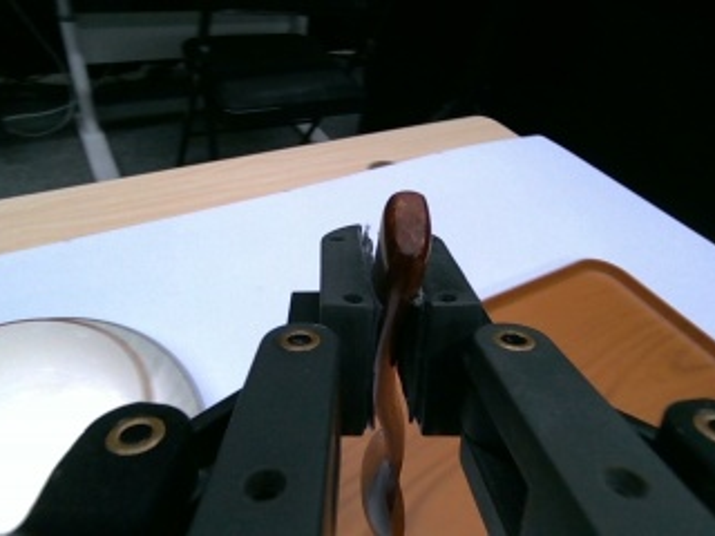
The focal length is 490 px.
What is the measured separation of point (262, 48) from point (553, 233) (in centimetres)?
105.7

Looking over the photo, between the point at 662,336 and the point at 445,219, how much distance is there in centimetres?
21.4

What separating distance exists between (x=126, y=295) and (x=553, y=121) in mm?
1159

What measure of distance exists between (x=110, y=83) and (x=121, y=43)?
19.07 inches

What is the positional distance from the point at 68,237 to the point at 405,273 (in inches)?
16.47

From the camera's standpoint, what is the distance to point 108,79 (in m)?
1.899

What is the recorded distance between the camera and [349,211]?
1.542 feet

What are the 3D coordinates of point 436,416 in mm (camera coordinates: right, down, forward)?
(14, 27, 88)

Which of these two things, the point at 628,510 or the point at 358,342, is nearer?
the point at 628,510

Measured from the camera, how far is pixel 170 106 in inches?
72.63

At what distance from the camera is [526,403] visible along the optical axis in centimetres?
6.1

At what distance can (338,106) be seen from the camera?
3.929ft

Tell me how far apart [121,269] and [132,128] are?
1543 millimetres

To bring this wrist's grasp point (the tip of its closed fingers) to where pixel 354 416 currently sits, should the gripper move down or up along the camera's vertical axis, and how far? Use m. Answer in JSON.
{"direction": "down", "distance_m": 0.025}

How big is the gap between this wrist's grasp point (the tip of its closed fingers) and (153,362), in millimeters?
227

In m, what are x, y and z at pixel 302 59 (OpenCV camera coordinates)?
(-0.144, -0.550, 1.271)

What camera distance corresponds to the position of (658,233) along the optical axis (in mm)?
539

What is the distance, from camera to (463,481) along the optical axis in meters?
0.293

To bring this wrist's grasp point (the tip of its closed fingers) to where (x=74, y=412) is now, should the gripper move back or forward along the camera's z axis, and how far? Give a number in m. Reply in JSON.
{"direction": "forward", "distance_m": 0.138}

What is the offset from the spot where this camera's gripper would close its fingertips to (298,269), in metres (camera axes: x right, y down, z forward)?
(-0.056, -0.001, 0.289)

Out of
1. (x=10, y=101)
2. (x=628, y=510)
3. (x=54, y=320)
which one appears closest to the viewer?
(x=628, y=510)

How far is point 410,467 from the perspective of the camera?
29.3 cm

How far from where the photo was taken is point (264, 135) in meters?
1.743

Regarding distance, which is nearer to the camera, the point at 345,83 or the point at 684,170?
the point at 684,170

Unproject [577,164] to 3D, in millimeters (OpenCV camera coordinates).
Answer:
(283, -134, 627)

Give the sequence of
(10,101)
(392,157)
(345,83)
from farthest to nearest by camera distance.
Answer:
(10,101) → (345,83) → (392,157)

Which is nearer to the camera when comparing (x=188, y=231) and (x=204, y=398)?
(x=204, y=398)
